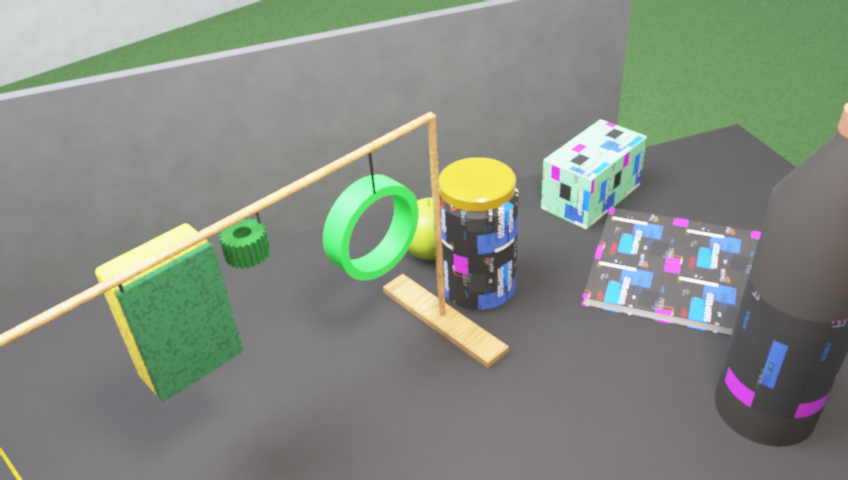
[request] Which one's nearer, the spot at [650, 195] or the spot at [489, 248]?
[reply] It looks like the spot at [489, 248] is nearer.
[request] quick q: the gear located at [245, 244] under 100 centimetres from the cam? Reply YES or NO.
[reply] YES.
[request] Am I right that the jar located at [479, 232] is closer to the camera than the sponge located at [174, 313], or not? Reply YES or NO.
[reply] NO.
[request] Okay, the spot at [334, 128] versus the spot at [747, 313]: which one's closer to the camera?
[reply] The spot at [747, 313] is closer.
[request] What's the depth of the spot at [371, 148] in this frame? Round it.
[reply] Estimated at 62 centimetres.
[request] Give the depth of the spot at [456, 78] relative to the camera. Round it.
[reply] The depth is 127 centimetres.
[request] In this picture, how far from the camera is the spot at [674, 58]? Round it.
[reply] Around 282 centimetres.
